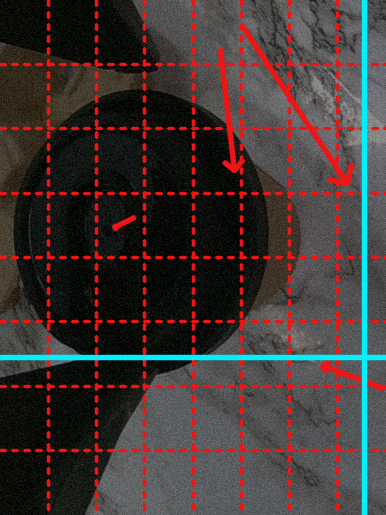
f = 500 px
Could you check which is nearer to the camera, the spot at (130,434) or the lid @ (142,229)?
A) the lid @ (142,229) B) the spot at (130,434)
A
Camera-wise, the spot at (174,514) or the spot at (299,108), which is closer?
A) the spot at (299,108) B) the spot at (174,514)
A
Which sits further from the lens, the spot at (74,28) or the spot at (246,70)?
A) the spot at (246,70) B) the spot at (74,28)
A
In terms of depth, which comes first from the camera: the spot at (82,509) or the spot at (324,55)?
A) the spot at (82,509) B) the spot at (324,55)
A
